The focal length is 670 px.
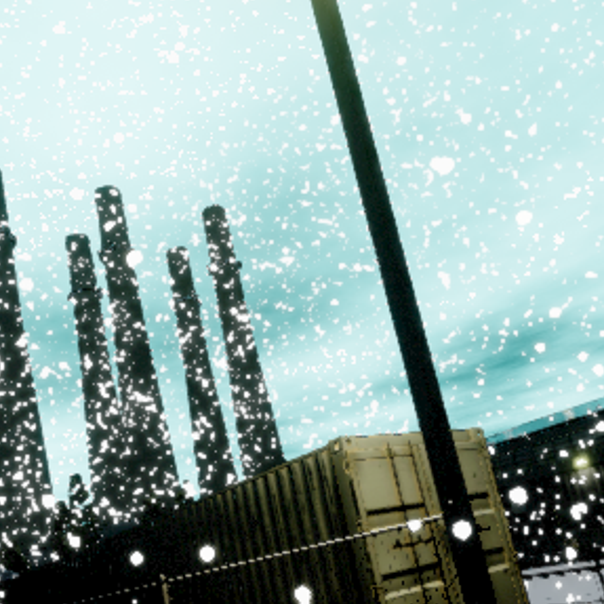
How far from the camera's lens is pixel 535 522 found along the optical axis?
1580 inches

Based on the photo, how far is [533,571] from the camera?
37.5 meters

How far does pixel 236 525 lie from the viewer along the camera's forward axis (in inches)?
360

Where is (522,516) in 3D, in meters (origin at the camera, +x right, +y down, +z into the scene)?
(13.61, 13.61, 40.83)

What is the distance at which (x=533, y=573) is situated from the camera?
117 ft

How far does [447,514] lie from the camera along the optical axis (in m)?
5.11

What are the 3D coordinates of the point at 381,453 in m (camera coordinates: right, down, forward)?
(0.93, 1.85, 7.82)

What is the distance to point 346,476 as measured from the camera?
290 inches

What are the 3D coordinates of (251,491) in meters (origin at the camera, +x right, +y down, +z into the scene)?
(-0.71, 2.66, 8.91)

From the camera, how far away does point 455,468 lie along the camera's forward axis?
214 inches

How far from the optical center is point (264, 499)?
8.66 meters

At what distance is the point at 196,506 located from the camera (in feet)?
33.0
